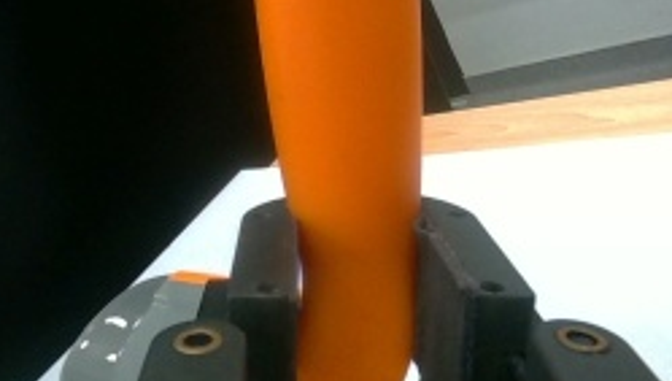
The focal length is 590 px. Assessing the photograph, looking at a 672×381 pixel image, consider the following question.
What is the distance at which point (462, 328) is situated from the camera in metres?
0.076

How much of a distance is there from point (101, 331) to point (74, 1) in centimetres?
52.9

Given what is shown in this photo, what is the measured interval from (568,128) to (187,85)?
0.620 metres

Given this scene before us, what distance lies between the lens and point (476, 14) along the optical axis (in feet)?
5.696

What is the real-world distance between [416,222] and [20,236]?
0.785 metres

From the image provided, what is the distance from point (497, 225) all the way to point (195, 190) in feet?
2.071

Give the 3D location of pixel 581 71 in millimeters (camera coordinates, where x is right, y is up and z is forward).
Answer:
(672, 325, 1667)

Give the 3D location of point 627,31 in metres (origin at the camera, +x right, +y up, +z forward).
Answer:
(0.769, 0.421, 1.615)

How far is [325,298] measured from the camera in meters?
0.095

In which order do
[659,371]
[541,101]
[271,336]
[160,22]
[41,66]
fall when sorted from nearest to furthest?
[271,336] < [659,371] < [541,101] < [41,66] < [160,22]

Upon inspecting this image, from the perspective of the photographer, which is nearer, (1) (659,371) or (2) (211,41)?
(1) (659,371)

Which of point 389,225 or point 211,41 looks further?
point 211,41

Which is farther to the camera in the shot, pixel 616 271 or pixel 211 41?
pixel 211 41

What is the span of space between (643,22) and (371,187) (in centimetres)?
174.9

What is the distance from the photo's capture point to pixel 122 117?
2.762ft

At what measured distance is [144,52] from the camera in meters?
0.863

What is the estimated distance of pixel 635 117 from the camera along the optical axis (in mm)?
423

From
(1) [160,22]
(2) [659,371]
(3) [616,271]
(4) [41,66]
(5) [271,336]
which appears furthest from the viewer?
(1) [160,22]

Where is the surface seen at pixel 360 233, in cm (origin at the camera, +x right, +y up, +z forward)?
(0.4, -0.7, 9.3)

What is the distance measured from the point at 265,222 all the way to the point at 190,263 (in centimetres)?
46.2

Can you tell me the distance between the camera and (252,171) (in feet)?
2.123

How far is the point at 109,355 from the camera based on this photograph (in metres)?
0.451

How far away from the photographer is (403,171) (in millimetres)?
93
